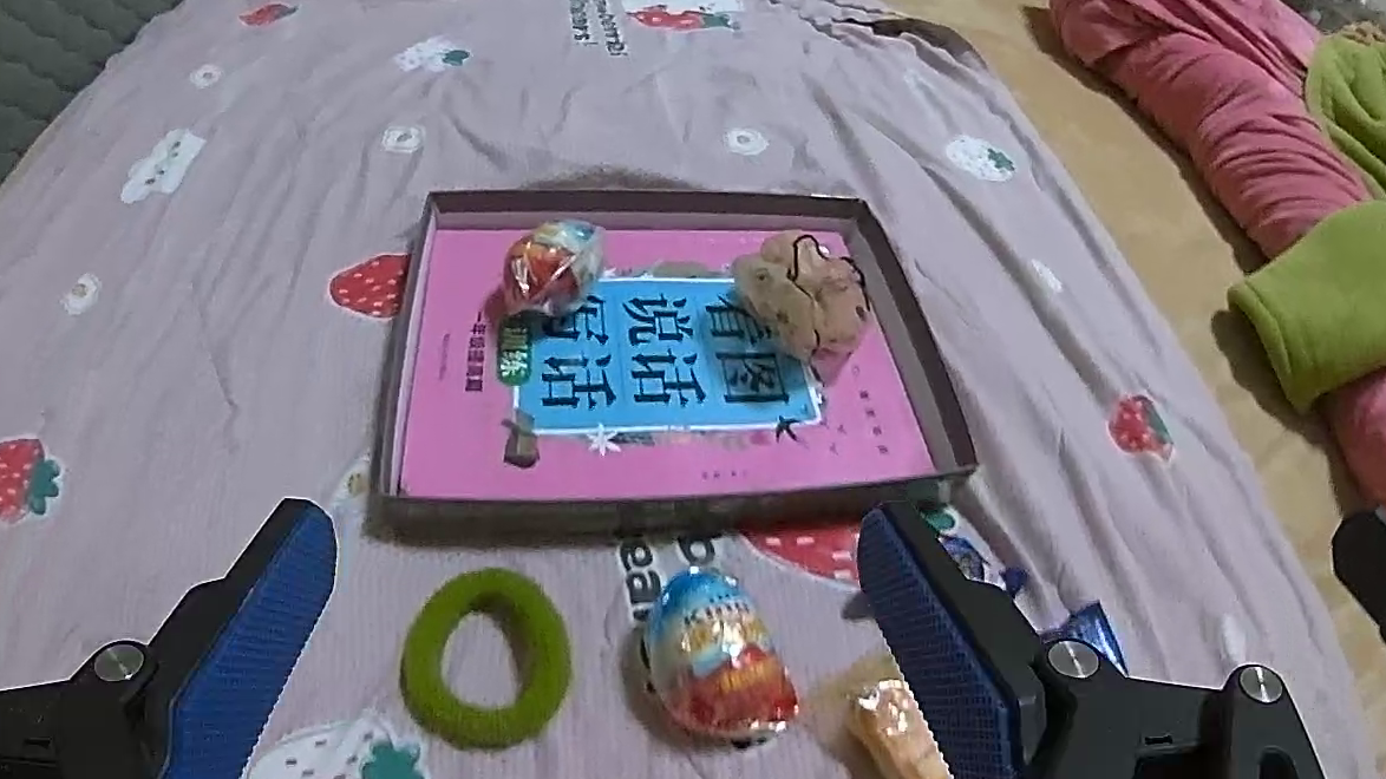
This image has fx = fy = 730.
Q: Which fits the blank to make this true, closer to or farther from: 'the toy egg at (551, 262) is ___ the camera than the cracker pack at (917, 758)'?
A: farther from
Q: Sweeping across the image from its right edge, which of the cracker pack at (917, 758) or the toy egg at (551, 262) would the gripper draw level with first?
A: the cracker pack
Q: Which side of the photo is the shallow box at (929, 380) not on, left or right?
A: left
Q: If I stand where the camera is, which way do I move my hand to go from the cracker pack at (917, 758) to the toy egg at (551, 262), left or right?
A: left
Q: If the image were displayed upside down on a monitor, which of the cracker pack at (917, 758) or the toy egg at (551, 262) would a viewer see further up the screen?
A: the cracker pack
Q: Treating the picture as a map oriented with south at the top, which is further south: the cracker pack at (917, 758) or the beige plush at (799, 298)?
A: the beige plush
